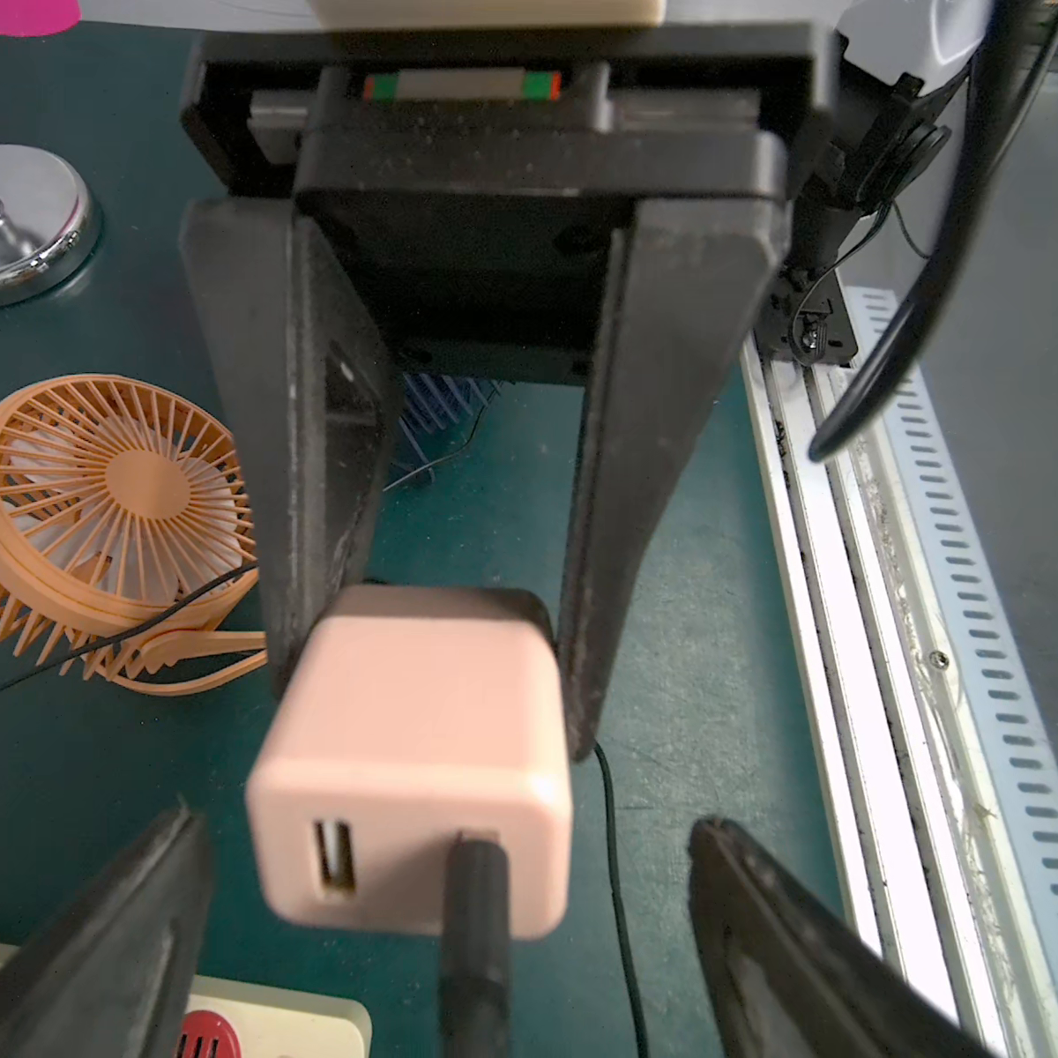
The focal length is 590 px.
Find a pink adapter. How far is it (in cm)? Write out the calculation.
Location: (418, 733)
Edge pixels: (260, 753), (568, 768)
Size in pixels = √((568 - 260)² + (768 - 753)²) = 308 px
Real size ≈ 3.9 cm
Distance from the camera = focal length × real size / size in pixels = 590 × 3.9 / 308 = 7.5 cm
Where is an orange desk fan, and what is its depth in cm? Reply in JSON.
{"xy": [108, 521], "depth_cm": 25.3}
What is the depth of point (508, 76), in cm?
8.9
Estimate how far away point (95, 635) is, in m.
0.237
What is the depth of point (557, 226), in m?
0.092
